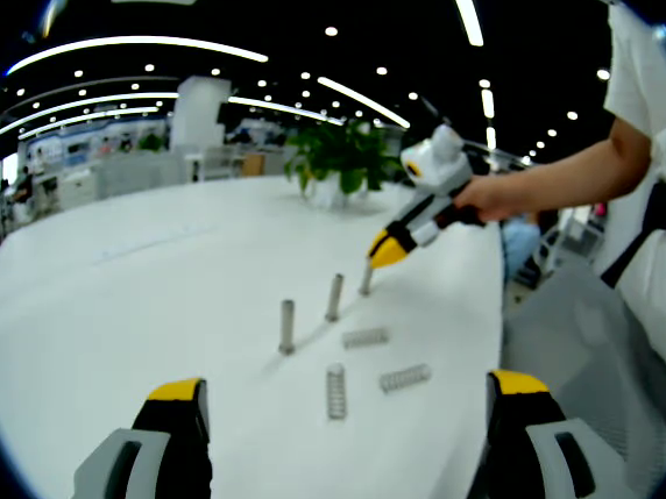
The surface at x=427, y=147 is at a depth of 26 cm.
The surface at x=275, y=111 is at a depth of 510 cm.
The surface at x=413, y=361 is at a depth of 23 cm.
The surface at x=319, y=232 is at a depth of 57 cm.
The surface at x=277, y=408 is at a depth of 16 cm.
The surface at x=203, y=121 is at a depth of 423 cm.
